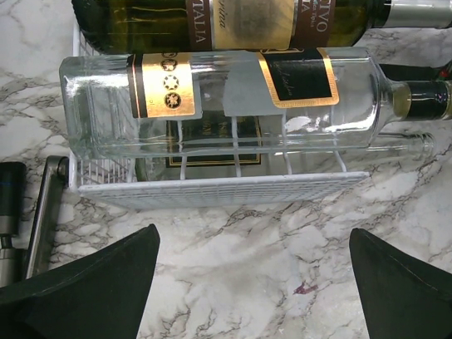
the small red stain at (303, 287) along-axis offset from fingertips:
7.0 cm.
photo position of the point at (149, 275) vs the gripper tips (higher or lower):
Lower.
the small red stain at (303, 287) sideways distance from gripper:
Right: 4.6 cm.
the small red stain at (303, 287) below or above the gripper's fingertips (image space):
Below.
